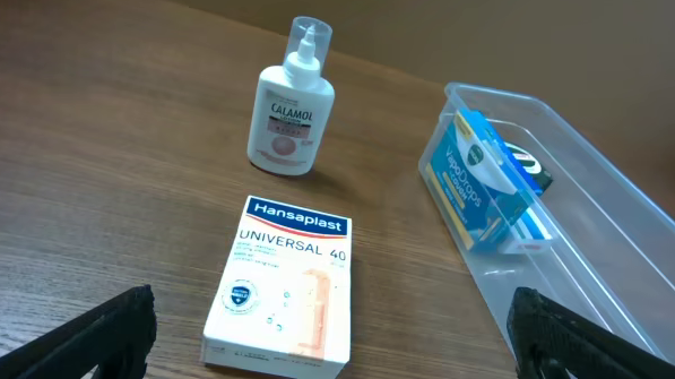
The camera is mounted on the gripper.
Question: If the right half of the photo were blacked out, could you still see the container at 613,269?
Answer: no

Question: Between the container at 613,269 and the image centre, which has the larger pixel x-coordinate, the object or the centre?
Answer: the object

